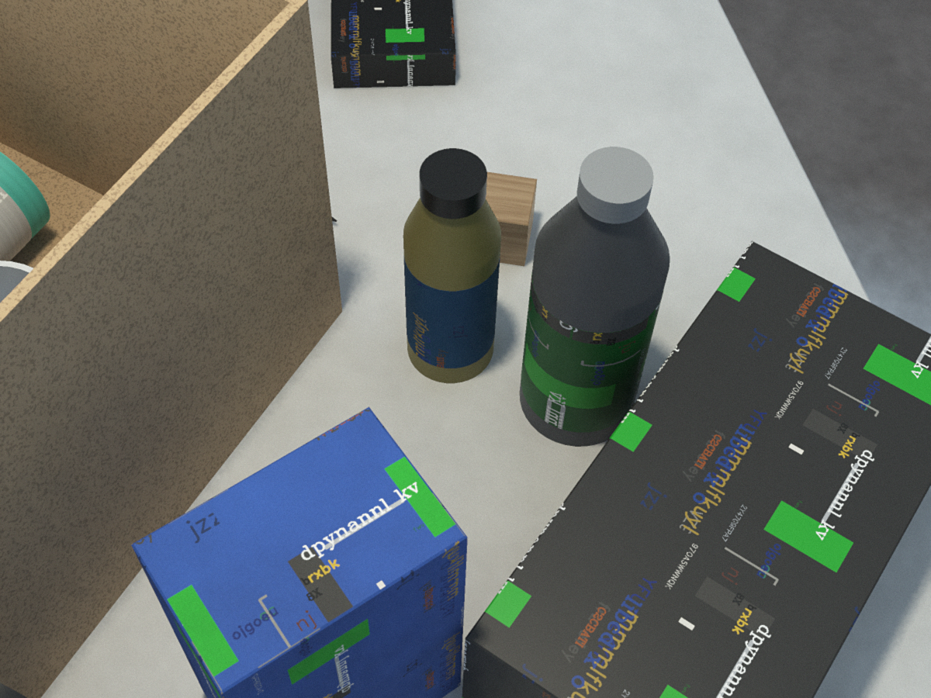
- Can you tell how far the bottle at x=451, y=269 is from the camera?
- 0.586m.
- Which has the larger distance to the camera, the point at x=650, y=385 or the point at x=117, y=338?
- The point at x=650, y=385.
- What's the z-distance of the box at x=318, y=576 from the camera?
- 0.436m.
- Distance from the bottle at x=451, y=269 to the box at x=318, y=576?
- 0.194m.
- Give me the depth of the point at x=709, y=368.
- 0.575m.
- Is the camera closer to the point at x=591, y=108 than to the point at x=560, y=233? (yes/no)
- No.
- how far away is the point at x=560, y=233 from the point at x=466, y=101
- 0.257m.
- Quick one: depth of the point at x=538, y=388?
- 0.624m.
